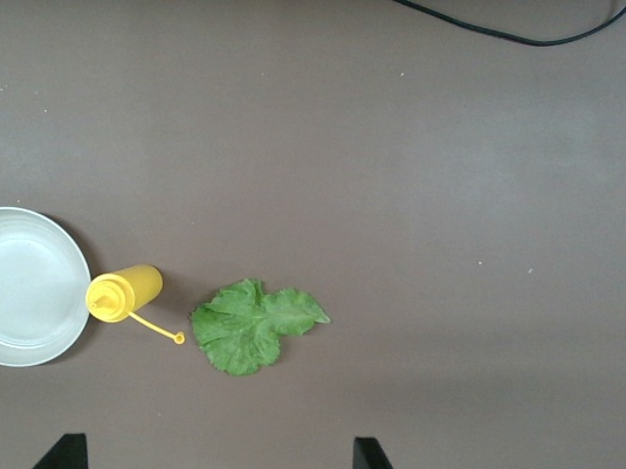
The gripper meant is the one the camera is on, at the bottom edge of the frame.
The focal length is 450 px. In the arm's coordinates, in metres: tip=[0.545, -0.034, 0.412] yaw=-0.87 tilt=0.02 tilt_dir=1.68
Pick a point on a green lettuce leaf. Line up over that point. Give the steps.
Green lettuce leaf: pixel (252, 326)
Spot straight below the gripper: (248, 297)
Offset right in the image ~ 0.005 m
Offset up in the image ~ -0.037 m
Image right, in the arm's axes = (cos(yaw), sin(yaw)) = (cos(-0.87), sin(-0.87)) = (0.645, -0.764)
Image up, in the arm's axes = (-sin(yaw), cos(yaw)) = (0.764, 0.645)
Move = offset right * image right + offset up * image up = 0.005 * (0.645, -0.764) + (-0.037) * (0.764, 0.645) = (-0.025, -0.028) m
Target = tip + move = (0.545, -0.034) + (-0.025, -0.028) = (0.520, -0.062) m
Length of the move = sqrt((-0.025)**2 + (-0.028)**2) = 0.038 m
Already lined up (within 0.02 m)? 0.038 >= 0.02, so no
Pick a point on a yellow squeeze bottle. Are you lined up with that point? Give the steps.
Yellow squeeze bottle: pixel (123, 294)
Spot straight below the gripper: (248, 297)
Offset right in the image ~ -0.113 m
Offset up in the image ~ 0.022 m
Image right, in the arm's axes = (cos(yaw), sin(yaw)) = (cos(-0.87), sin(-0.87)) = (0.645, -0.764)
Image up, in the arm's axes = (-sin(yaw), cos(yaw)) = (0.764, 0.645)
Move = offset right * image right + offset up * image up = -0.113 * (0.645, -0.764) + 0.022 * (0.764, 0.645) = (-0.056, 0.101) m
Target = tip + move = (0.545, -0.034) + (-0.056, 0.101) = (0.489, 0.067) m
Length of the move = sqrt((-0.056)**2 + 0.101**2) = 0.115 m
Lined up (within 0.02 m)? 0.115 >= 0.02, so no
